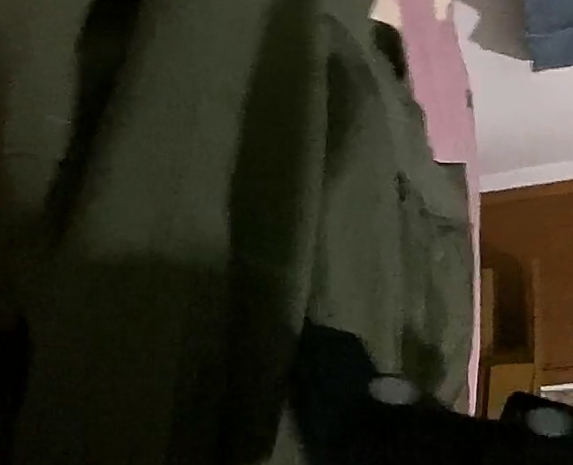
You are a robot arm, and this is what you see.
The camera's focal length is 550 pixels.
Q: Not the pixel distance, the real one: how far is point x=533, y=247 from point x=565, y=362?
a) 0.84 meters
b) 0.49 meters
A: b
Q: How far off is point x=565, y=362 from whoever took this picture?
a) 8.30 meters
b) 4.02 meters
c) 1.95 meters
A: c
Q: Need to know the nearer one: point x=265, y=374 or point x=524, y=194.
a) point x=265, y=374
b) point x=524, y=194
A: a
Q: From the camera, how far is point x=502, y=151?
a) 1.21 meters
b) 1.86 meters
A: b
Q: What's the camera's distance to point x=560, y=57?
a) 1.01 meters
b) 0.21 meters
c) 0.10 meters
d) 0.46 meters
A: a
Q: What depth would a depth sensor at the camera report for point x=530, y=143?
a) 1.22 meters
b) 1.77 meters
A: b
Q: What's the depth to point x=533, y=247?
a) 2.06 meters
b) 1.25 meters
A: a
